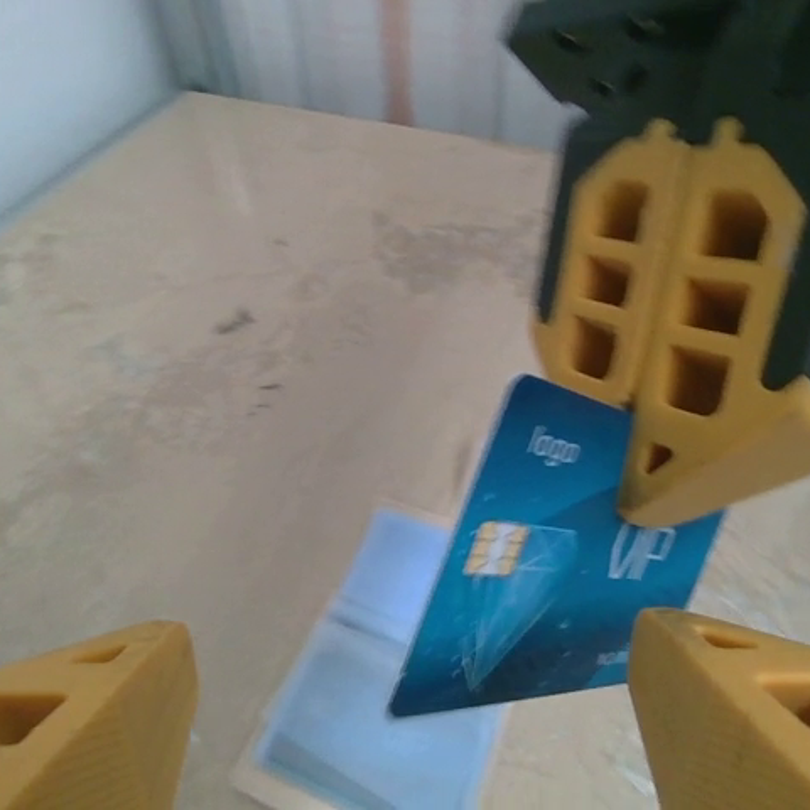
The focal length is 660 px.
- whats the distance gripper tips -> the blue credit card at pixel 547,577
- Approximately 1 inch
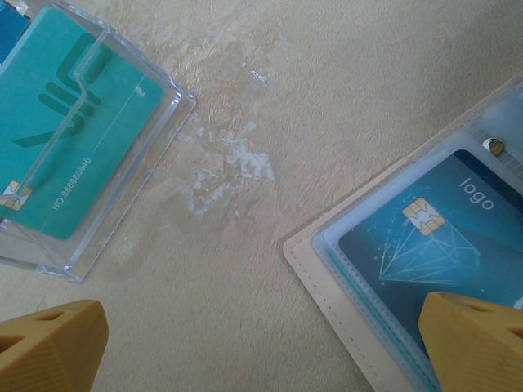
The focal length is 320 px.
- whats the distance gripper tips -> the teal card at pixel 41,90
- Approximately 5 inches
